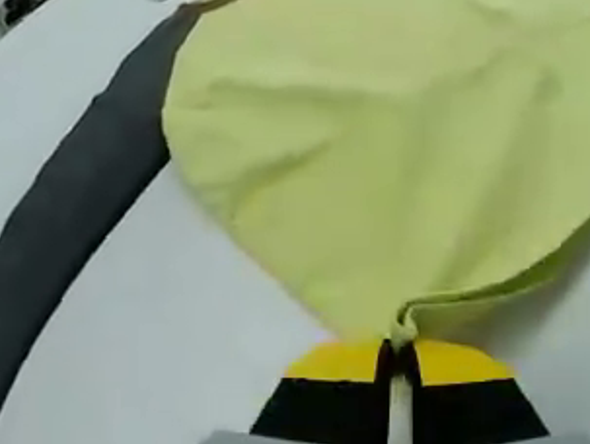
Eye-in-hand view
1. What's nearer the camera in this picture, the spot at pixel (100, 211) or the spot at pixel (550, 263)?
The spot at pixel (550, 263) sits closer.
2. Give me the range from the camera to the spot at pixel (394, 226).
I'd estimate 176 mm.
3. How far is the spot at pixel (160, 228) to the spot at pixel (550, 263)?
Close to 192 mm.
4. Estimate how far from the lens the spot at pixel (355, 312) is.
161 mm.
5. please estimate depth for the spot at pixel (437, 180)
The depth is 181 mm.
6. Which is more close to camera, the spot at pixel (98, 156) or the spot at pixel (160, 228)?
The spot at pixel (160, 228) is in front.
7. What's the straight distance from the spot at pixel (355, 312) over to the spot at pixel (100, 211)?
I get 174 mm.
